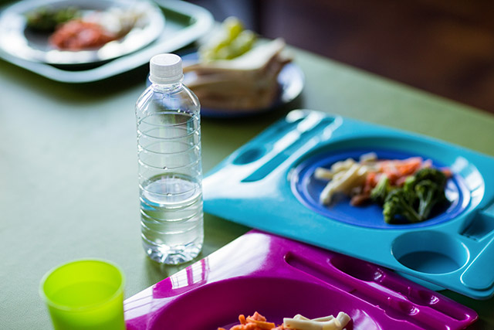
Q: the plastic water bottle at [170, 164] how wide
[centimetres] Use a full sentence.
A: The physical width of the plastic water bottle at [170, 164] comes out to 6 cm.
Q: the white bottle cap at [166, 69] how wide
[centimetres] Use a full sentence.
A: The physical width of the white bottle cap at [166, 69] comes out to 3 cm.
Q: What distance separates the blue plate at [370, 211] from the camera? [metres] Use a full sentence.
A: The depth of the blue plate at [370, 211] is 1.02 m.
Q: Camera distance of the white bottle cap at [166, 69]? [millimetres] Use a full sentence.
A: From the viewpoint of this photo, the white bottle cap at [166, 69] is 849 mm away.
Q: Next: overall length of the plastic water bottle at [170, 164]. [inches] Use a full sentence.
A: Based on the photo, the length of the plastic water bottle at [170, 164] is estimated at 8 in.
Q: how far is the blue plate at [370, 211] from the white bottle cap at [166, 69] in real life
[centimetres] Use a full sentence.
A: The estimated distance from the blue plate at [370, 211] to the white bottle cap at [166, 69] is 30 cm.
